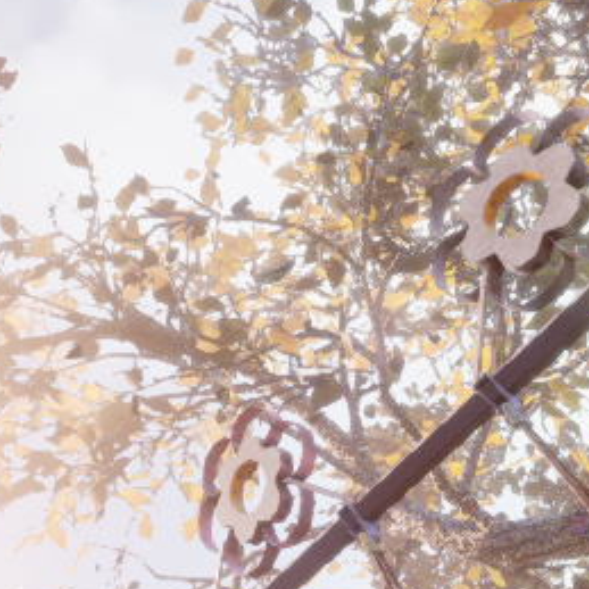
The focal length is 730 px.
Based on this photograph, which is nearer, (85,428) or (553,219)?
(553,219)

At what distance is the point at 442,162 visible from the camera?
48.7 ft

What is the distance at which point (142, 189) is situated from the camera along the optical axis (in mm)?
17425

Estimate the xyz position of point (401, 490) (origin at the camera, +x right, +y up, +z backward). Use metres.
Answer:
(0.58, -1.11, -4.06)

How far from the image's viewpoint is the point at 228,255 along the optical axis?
2103cm

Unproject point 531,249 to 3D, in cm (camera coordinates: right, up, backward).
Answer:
(120, 21, -397)

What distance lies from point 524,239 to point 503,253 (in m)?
0.13

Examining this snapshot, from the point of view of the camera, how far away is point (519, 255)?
401cm

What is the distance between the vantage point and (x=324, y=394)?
1606 centimetres

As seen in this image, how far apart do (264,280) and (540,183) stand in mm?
13252

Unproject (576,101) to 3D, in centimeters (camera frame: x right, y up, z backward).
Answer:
(627, 425, -1780)

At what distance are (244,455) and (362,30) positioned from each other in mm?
10239

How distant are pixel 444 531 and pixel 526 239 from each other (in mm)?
13821

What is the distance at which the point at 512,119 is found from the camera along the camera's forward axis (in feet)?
14.6

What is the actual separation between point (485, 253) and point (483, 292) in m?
0.25

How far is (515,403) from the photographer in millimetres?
3731

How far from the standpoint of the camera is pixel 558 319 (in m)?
3.68

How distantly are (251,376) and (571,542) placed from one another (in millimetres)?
10124

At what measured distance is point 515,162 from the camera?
426 cm
